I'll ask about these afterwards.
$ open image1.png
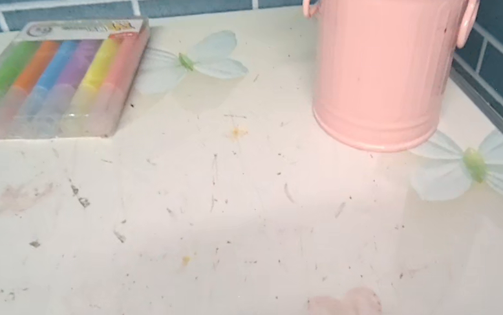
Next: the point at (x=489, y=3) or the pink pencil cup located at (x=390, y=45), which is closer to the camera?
The pink pencil cup located at (x=390, y=45)
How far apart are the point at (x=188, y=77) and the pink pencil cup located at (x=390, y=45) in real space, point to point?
17.9 cm
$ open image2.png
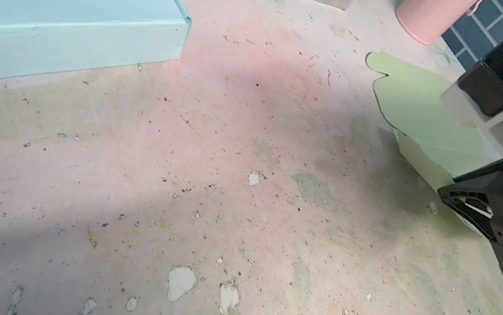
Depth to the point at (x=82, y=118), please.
25.2 cm
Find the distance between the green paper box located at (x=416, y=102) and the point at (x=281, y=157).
28.4 cm
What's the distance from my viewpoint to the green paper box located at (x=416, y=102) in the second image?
47.8 cm
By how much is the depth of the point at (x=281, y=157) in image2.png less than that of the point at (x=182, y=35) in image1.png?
10.6 cm
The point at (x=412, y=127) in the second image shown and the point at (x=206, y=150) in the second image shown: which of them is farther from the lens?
The point at (x=412, y=127) in the second image shown
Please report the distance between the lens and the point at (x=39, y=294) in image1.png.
22.8 cm
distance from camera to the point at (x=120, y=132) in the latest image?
25.9 cm
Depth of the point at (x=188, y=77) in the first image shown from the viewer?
36.7 cm
